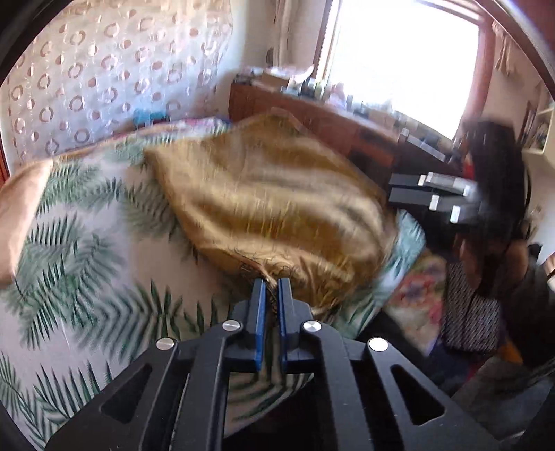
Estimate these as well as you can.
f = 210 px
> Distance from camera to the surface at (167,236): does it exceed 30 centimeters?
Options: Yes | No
No
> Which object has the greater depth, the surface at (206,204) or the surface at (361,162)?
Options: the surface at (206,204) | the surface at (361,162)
the surface at (361,162)
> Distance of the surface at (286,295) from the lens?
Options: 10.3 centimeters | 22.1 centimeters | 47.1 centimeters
10.3 centimeters
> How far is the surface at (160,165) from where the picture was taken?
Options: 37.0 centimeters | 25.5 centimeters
25.5 centimeters
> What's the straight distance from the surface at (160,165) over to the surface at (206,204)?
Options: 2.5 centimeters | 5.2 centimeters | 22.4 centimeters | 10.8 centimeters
10.8 centimeters
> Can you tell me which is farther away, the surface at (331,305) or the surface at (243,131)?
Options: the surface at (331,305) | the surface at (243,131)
the surface at (243,131)
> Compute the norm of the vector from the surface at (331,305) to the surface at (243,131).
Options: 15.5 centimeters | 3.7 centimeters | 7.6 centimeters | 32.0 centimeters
32.0 centimeters
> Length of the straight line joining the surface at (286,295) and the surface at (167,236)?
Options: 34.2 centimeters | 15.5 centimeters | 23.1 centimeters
15.5 centimeters
